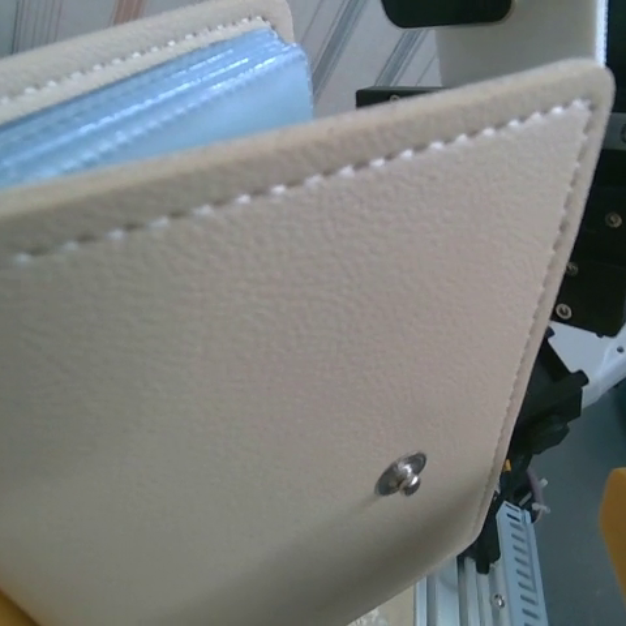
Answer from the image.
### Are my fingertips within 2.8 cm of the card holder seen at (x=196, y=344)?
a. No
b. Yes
a

